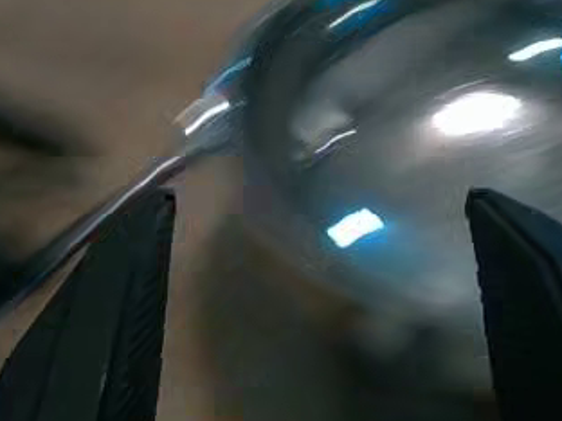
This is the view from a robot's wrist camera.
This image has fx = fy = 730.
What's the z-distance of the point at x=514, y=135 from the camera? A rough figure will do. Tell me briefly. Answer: Roughly 21 centimetres from the viewpoint.
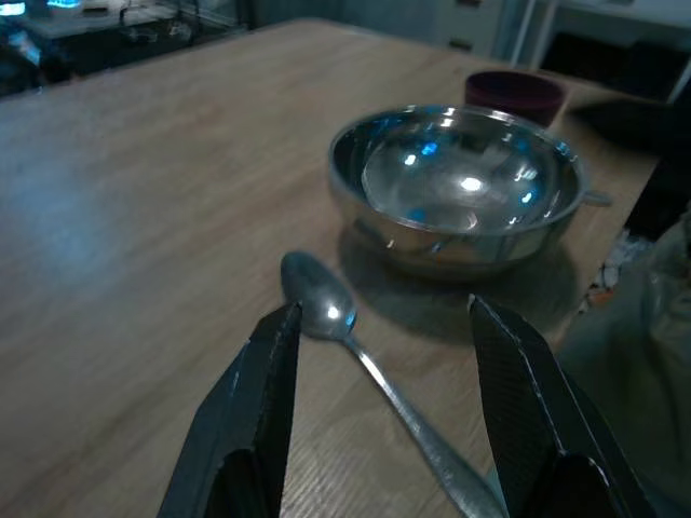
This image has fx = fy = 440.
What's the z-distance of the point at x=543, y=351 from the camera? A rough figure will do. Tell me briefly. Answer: Roughly 8 centimetres from the viewpoint.
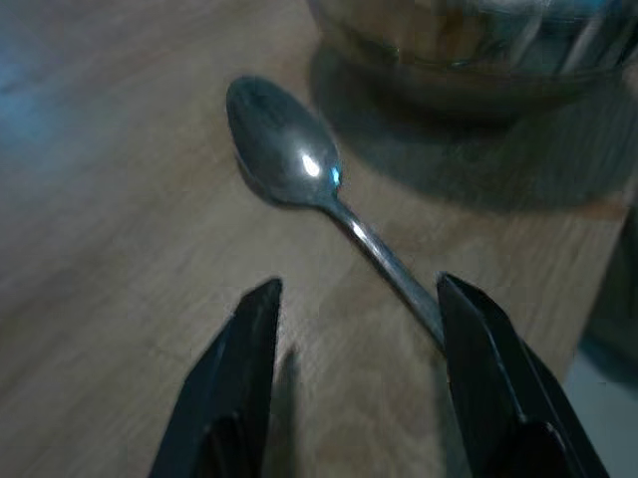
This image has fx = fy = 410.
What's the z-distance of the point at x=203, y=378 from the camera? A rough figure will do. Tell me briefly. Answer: Roughly 7 centimetres from the viewpoint.
